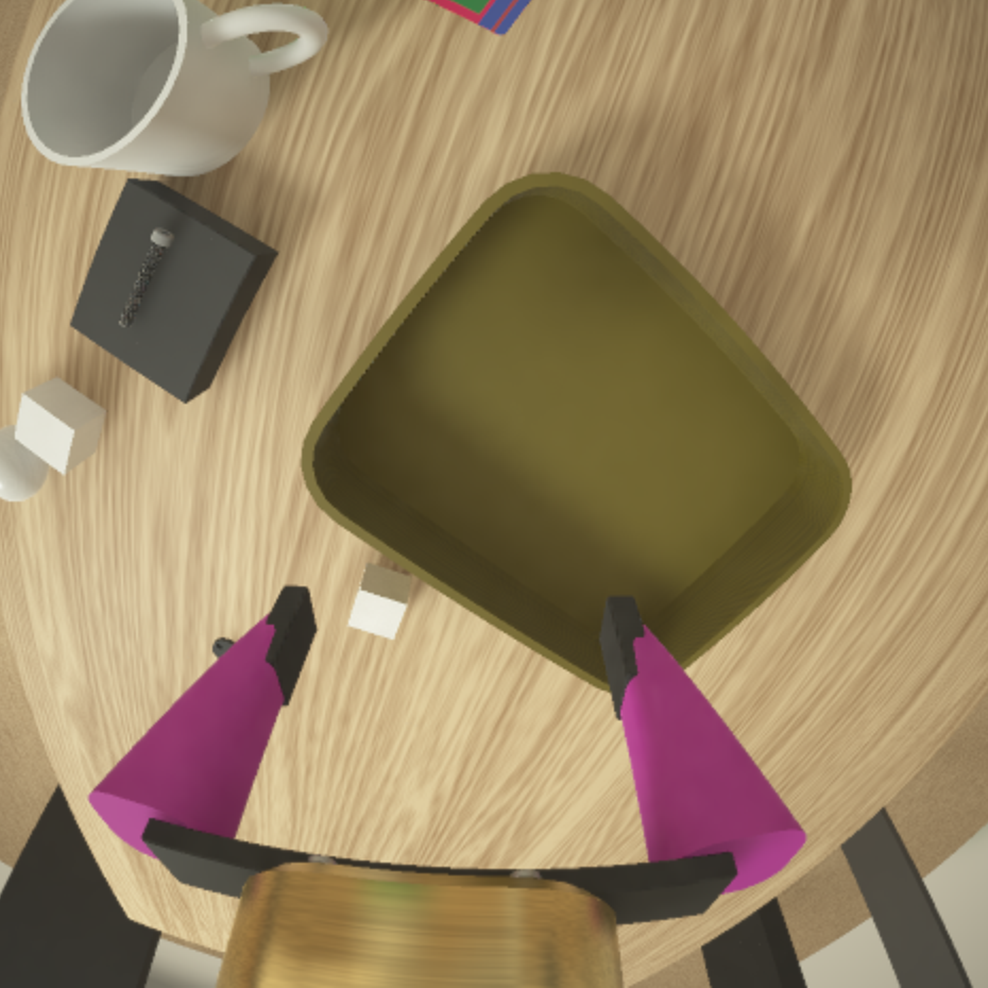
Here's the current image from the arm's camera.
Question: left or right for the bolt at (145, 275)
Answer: left

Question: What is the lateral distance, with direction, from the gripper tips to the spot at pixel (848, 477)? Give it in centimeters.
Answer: right 17.2 centimeters

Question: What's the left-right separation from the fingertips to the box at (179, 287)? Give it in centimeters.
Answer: left 11.9 centimeters

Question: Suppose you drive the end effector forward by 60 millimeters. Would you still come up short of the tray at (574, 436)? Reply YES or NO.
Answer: YES

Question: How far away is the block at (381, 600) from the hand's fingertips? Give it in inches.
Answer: 4.3 inches

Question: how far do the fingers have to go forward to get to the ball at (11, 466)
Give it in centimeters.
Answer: 6.3 centimeters

